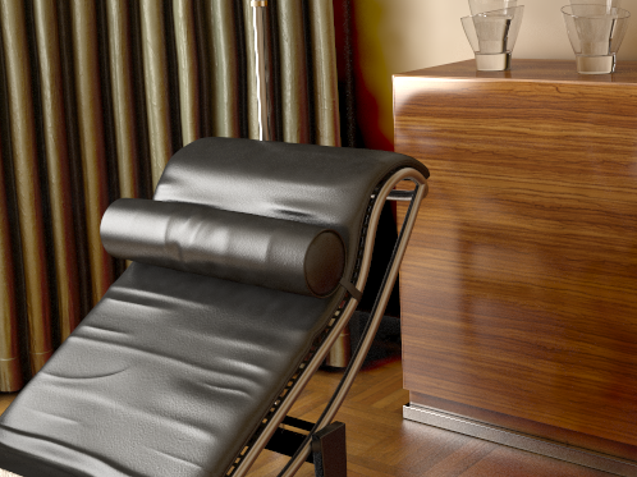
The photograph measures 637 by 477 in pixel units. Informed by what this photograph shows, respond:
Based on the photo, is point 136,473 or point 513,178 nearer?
point 136,473

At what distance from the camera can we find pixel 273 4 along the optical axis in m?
3.15

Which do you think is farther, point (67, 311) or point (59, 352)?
point (67, 311)

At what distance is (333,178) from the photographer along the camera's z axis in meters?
2.22

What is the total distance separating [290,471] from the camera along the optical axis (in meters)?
2.06

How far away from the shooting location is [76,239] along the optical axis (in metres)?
3.28

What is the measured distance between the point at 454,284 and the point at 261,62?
0.72 metres

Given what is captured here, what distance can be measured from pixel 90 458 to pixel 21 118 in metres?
1.33

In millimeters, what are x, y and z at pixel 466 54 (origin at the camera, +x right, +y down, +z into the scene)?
(411, -513, 3120)

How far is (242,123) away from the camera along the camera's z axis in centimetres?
322

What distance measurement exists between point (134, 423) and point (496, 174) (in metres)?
1.05

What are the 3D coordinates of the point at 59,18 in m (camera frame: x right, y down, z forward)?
(-0.73, -0.62, 3.12)

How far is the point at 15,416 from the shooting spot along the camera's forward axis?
2.21m

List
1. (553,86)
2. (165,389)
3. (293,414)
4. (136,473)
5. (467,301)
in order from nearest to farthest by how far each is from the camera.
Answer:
(136,473) → (165,389) → (553,86) → (467,301) → (293,414)

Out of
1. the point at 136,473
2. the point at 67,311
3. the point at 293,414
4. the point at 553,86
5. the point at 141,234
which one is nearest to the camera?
the point at 136,473

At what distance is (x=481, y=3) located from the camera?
2.68 metres

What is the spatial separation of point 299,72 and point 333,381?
2.89ft

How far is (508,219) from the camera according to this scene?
8.68ft

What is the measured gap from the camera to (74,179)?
3252 millimetres

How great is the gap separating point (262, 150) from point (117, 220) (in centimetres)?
34

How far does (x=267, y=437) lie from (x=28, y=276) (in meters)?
1.43

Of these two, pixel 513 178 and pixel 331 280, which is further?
pixel 513 178

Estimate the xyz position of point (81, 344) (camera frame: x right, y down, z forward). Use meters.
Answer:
(-0.48, 0.21, 2.30)
